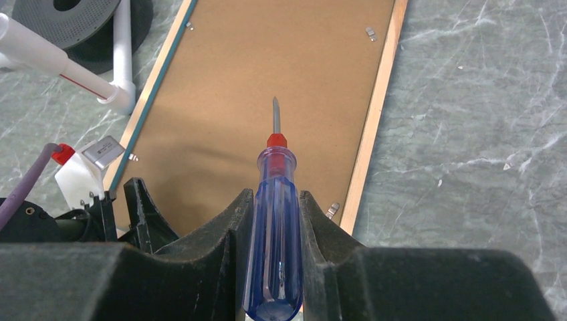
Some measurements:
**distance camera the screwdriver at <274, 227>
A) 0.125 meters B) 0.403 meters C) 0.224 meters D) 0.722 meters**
A)

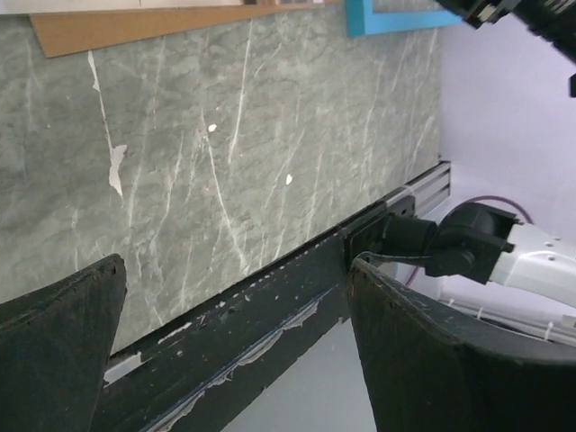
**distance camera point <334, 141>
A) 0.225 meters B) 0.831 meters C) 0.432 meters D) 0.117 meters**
C)

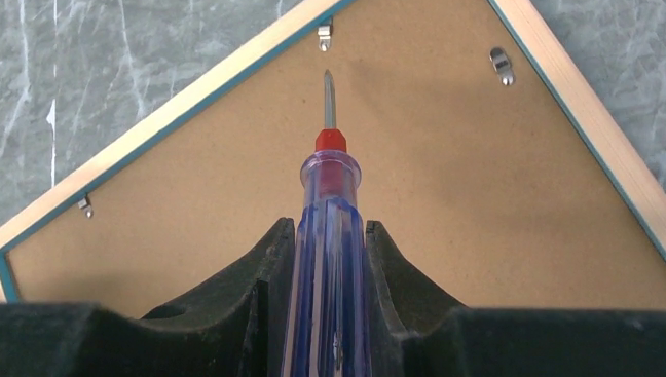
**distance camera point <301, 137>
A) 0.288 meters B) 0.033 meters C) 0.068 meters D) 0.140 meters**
A)

